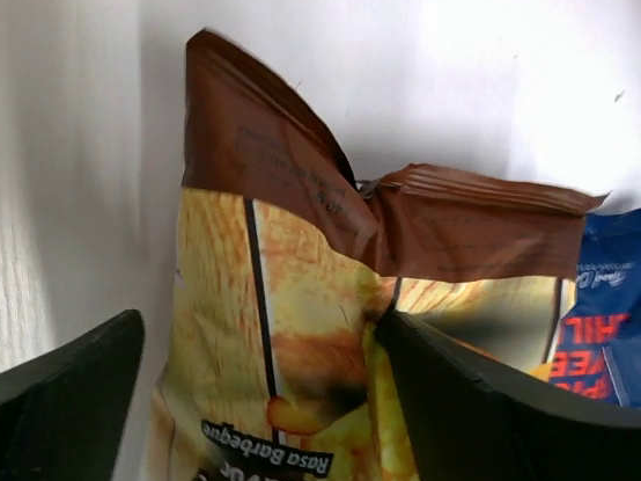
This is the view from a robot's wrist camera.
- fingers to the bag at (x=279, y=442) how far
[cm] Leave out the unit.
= 4.4
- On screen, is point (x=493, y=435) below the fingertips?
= yes
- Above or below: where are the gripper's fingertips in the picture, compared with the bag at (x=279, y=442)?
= above
